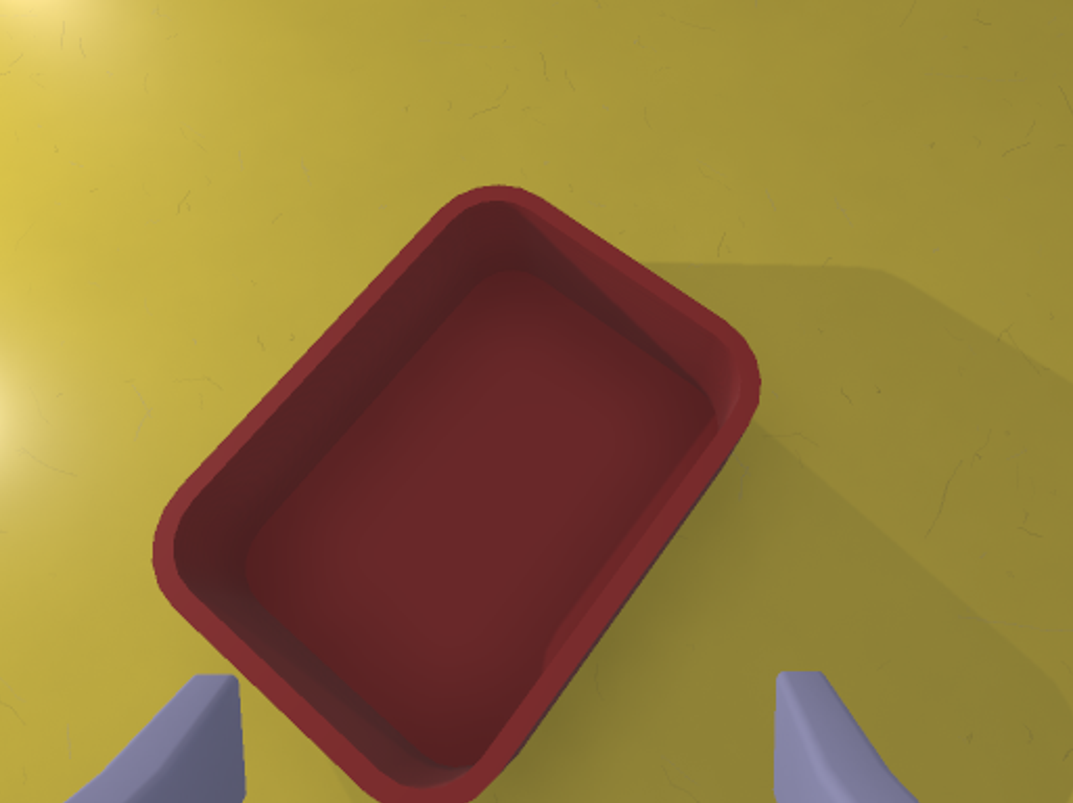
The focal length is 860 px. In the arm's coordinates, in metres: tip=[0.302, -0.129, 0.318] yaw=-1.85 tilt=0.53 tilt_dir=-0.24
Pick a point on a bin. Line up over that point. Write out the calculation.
Bin: at (457, 494)
Where the gripper would land: (567, 694)
Error right in the image ≈ -0.045 m
Error up in the image ≈ 0.076 m
Image right, in the arm's axes = (cos(yaw), sin(yaw)) = (cos(-1.85), sin(-1.85)) = (-0.276, -0.961)
Image up, in the arm's axes = (-sin(yaw), cos(yaw)) = (0.961, -0.276)
Move = error right * image right + error up * image up = -0.045 * (-0.276, -0.961) + 0.076 * (0.961, -0.276) = (0.085, 0.022) m
Goal = tip + move = (0.302, -0.129) + (0.085, 0.022) = (0.387, -0.107) m
Distance to move = sqrt(0.085^2 + 0.022^2) = 0.088 m
Lined up before moving (within 0.02 m)? 0.088 >= 0.02, so no
